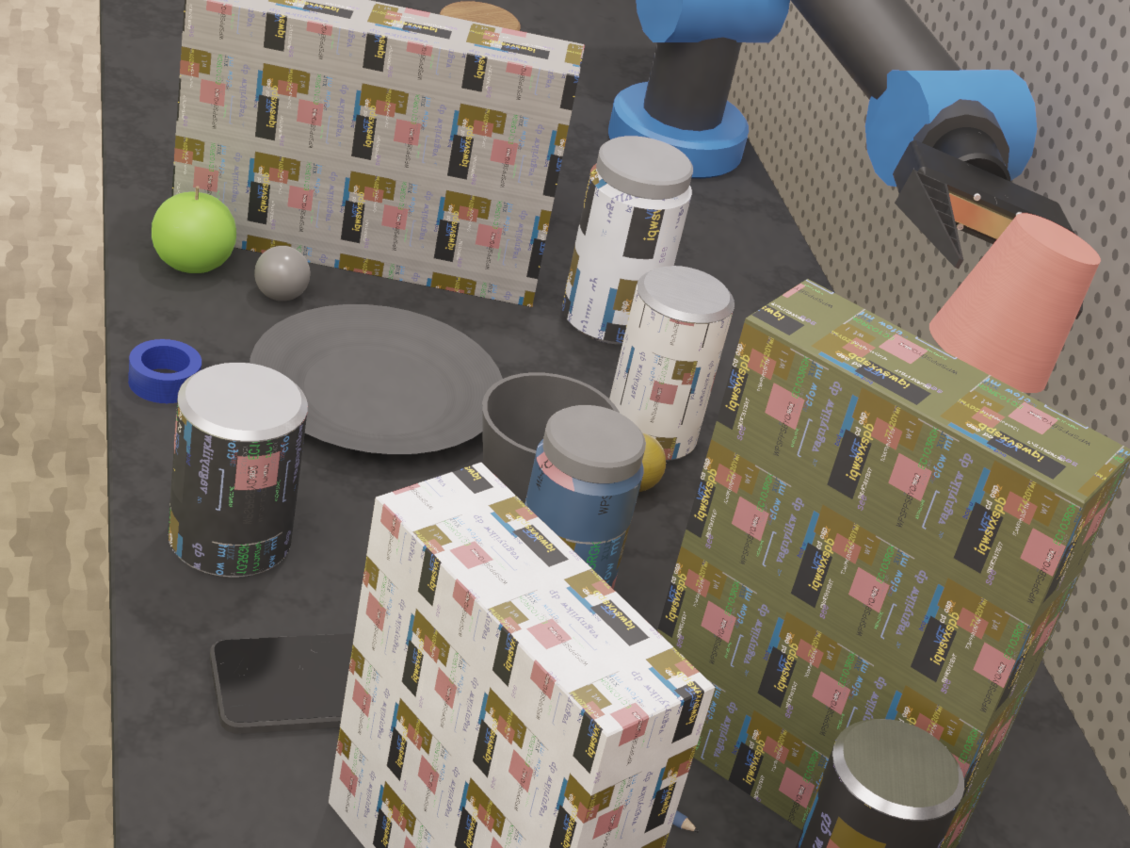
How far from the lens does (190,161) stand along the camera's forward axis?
1.37 m

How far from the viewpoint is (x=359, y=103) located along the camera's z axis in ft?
4.36

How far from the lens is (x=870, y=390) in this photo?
2.923 ft

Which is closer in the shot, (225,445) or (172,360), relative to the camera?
(225,445)

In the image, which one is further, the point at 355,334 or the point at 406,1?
the point at 406,1

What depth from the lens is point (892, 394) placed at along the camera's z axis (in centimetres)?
88.7

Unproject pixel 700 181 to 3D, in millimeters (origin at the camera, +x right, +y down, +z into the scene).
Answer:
(117, -211, 1628)

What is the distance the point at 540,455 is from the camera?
1.05 meters

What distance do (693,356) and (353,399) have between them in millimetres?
234

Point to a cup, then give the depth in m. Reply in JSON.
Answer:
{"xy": [1019, 302], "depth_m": 1.187}

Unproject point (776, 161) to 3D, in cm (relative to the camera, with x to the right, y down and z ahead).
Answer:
(23.8, -29.6, 211.2)

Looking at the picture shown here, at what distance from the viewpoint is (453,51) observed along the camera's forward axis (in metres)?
1.30

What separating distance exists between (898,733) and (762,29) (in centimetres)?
80.9

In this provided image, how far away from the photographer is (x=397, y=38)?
1.30 m

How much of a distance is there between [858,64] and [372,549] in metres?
0.79

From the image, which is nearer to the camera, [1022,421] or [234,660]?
[1022,421]

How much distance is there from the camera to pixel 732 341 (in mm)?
1427

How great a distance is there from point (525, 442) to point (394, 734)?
13.53 inches
